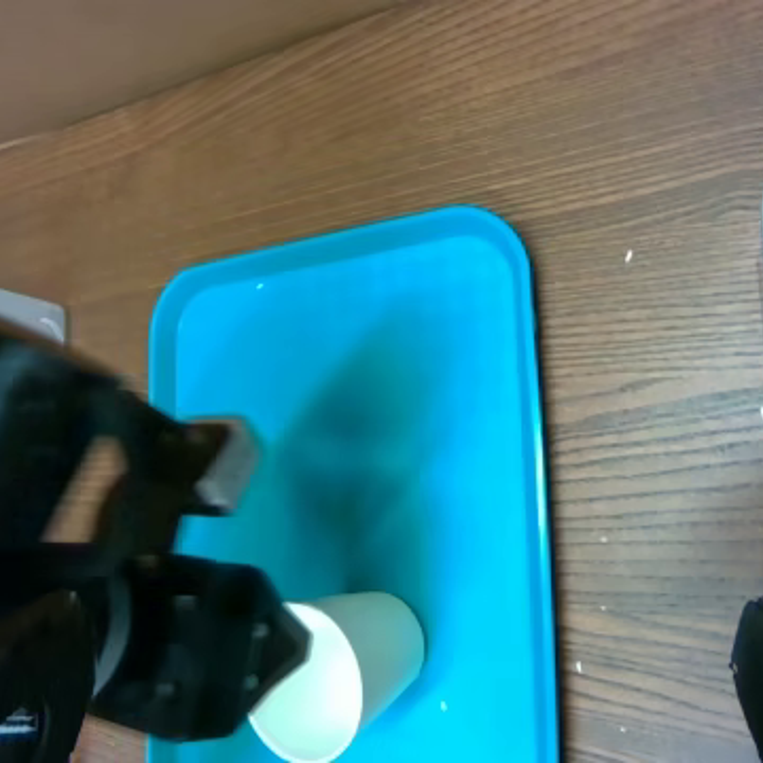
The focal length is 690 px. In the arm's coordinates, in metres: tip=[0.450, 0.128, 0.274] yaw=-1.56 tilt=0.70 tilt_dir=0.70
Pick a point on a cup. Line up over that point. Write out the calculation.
Cup: pixel (365, 658)
Where the gripper would land: (683, 497)
Error right in the image ~ -0.135 m
Error up in the image ~ -0.076 m
Image right, in the arm's axes = (cos(yaw), sin(yaw)) = (cos(-1.56), sin(-1.56)) = (0.011, -1.000)
Image up, in the arm's axes = (-sin(yaw), cos(yaw)) = (1.000, 0.011)
Move = error right * image right + error up * image up = -0.135 * (0.011, -1.000) + (-0.076) * (1.000, 0.011) = (-0.077, 0.134) m
Goal = tip + move = (0.450, 0.128) + (-0.077, 0.134) = (0.373, 0.262) m
Distance to move = sqrt((-0.077)**2 + 0.134**2) = 0.155 m
Already lined up (within 0.02 m)? 0.155 >= 0.02, so no
